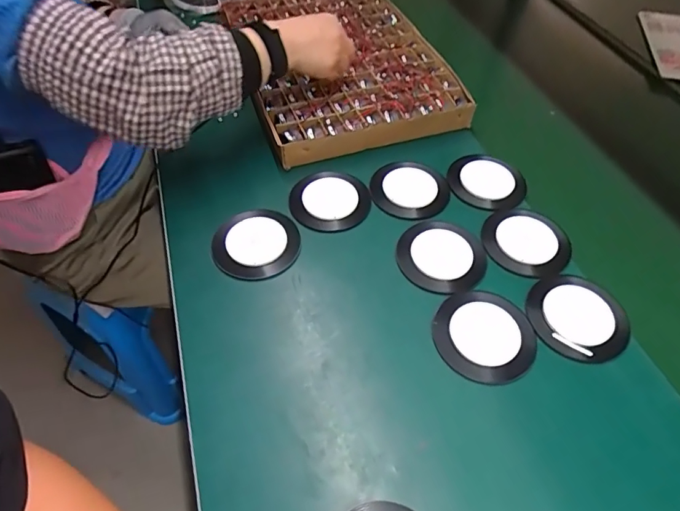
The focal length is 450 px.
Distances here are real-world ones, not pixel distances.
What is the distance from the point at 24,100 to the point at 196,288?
0.301 metres

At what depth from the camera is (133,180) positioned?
73.6cm

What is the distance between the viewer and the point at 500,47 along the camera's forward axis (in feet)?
3.966

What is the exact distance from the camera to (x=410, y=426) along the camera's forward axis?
398 millimetres

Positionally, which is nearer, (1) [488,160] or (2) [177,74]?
(2) [177,74]

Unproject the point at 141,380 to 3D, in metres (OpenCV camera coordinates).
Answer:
(-0.456, 0.287, 1.028)

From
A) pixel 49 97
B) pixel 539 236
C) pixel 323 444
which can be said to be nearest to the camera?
pixel 323 444

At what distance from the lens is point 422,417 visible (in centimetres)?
40.2

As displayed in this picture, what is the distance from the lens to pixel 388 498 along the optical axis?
368 mm

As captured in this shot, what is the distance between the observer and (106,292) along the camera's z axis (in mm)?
729

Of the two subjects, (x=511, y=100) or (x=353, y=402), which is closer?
(x=353, y=402)

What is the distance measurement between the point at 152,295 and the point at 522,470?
584 millimetres

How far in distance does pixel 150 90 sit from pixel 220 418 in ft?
1.088

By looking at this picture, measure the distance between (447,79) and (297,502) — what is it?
0.590m

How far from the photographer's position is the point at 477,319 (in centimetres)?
45.9

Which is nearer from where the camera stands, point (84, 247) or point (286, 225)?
point (286, 225)

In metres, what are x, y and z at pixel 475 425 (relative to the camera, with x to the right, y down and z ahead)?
(0.120, 0.150, 0.398)

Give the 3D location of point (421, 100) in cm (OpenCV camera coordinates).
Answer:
(11.6, -22.1, 63.8)

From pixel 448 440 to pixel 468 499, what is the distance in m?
0.046

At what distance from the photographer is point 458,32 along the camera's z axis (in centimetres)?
125.6

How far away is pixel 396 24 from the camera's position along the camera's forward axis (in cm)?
78.2

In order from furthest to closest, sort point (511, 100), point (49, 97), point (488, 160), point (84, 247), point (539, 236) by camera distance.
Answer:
point (511, 100) → point (84, 247) → point (488, 160) → point (539, 236) → point (49, 97)

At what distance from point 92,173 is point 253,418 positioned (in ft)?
1.567
